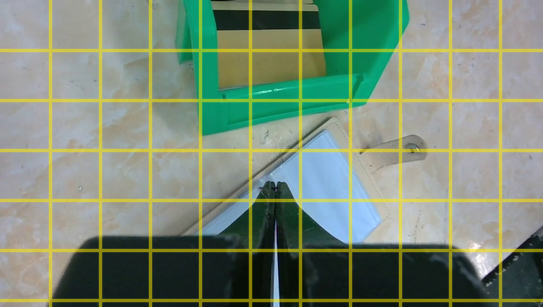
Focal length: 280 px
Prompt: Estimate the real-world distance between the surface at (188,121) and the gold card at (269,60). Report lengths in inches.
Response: 2.7 in

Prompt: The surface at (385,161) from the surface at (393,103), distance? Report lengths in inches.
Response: 2.2 in

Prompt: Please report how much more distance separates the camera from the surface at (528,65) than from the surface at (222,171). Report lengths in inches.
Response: 5.3 in

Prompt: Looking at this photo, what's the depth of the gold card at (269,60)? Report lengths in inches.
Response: 7.4 in

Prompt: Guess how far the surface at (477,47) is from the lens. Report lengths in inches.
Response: 11.6 in

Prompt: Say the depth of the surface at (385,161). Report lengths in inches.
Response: 9.3 in

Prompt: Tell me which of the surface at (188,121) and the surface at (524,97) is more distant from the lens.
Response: the surface at (524,97)

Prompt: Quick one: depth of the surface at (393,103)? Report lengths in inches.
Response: 9.8 in

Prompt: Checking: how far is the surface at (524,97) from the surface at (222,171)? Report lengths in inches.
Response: 14.5 in

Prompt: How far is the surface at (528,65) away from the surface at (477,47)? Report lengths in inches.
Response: 3.6 in

